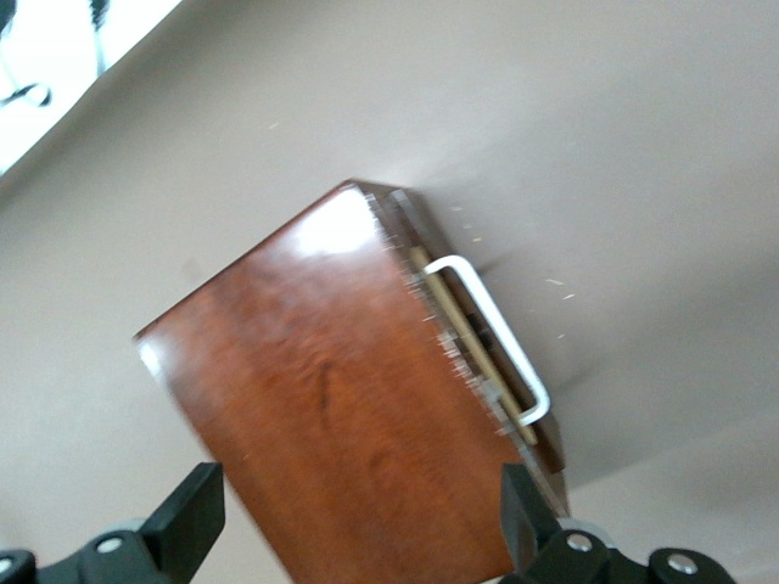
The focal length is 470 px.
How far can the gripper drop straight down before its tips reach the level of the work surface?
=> approx. 16.5 inches
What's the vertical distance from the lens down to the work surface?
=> approx. 22.1 inches
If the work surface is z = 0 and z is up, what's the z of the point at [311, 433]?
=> approx. 8.2 inches
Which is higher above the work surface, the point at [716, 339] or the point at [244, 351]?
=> the point at [244, 351]
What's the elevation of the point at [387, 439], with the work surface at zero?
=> approx. 8.3 inches
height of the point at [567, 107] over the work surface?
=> approx. 0.0 inches
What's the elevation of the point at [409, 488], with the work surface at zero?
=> approx. 8.3 inches
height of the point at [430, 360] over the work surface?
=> approx. 8.3 inches
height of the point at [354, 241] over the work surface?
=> approx. 8.2 inches
